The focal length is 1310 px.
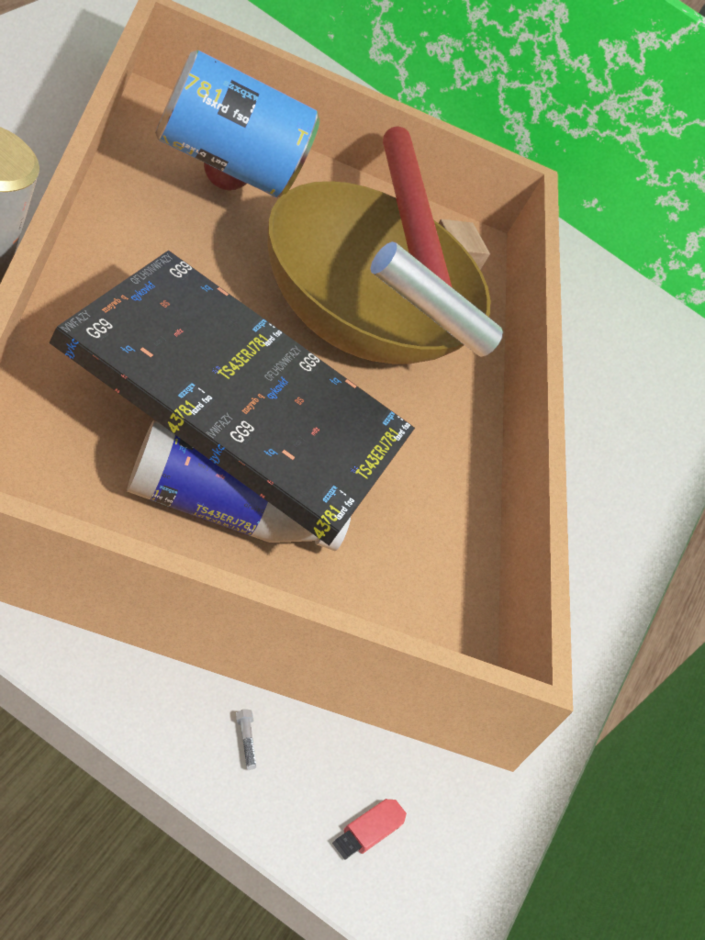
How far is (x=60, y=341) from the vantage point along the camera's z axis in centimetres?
81.4

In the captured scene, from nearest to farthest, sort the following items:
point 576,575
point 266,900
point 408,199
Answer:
point 266,900 → point 576,575 → point 408,199

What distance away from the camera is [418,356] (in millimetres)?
980

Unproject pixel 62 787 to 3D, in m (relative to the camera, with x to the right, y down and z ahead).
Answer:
(-0.376, 0.412, 1.705)

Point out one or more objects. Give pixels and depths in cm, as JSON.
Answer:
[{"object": "bolt", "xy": [247, 736], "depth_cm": 75.4}, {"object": "bowl", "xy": [340, 277], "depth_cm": 108.0}]

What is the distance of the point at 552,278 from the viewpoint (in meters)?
1.080

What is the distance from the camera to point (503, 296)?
1.168m

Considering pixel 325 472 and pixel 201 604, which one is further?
pixel 325 472

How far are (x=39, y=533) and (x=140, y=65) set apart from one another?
0.592 meters

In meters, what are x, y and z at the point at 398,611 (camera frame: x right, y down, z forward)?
(0.031, 0.094, 0.871)

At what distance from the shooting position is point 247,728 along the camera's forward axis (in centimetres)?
75.8

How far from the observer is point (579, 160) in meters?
1.266

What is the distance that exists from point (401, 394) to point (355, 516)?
5.73 inches

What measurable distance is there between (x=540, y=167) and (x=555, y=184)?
0.023 metres

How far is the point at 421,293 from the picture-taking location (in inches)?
36.64

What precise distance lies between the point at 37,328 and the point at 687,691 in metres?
0.865

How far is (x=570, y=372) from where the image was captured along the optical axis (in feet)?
3.735

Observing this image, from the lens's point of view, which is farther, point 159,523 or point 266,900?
point 159,523
